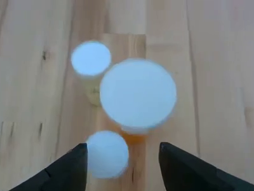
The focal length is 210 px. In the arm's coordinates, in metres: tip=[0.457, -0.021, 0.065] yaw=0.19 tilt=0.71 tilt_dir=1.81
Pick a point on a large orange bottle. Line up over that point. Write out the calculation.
Large orange bottle: at (138, 94)
Spot straight below the gripper: (122, 153)
Offset right in the picture ≈ 0.010 m
Offset up in the picture ≈ 0.033 m
Picture right, in the arm's axes = (cos(yaw), sin(yaw)) = (cos(0.19), sin(0.19)) = (0.982, 0.189)
Picture up, in the arm's axes = (-sin(yaw), cos(yaw)) = (-0.189, 0.982)
Move = offset right × picture right + offset up × picture up = 0.010 × (0.982, 0.189) + 0.033 × (-0.189, 0.982) = (0.004, 0.034) m
Target = tip + move = (0.457, -0.021) + (0.004, 0.034) = (0.461, 0.013) m
Distance to move = √(0.004² + 0.034²) = 0.034 m
Already lined up (within 0.02 m)? 0.034 ≥ 0.02, so no
